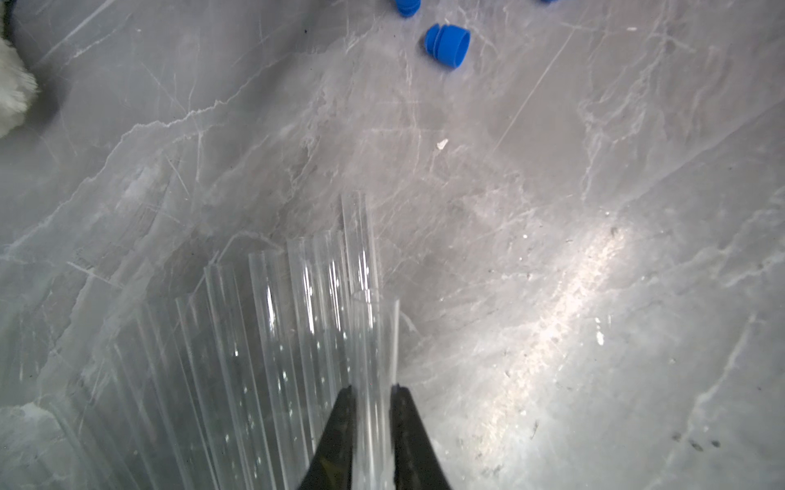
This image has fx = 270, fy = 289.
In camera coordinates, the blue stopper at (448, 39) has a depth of 13.4 centimeters.
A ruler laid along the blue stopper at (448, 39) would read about 2.2 centimeters.
